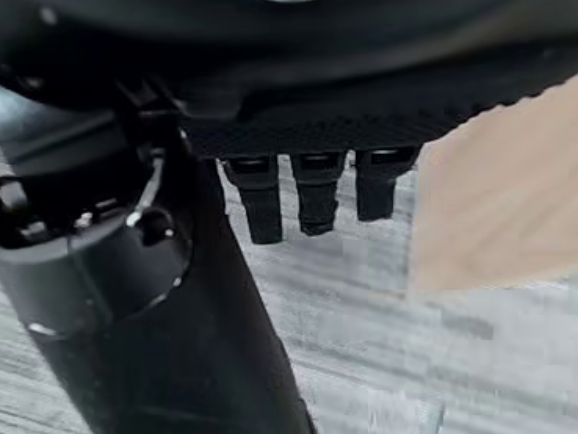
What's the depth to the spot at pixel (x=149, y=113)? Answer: That's 6.5 cm.
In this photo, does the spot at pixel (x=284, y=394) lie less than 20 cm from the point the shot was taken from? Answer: Yes.
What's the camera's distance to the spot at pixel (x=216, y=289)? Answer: Approximately 7.2 cm.
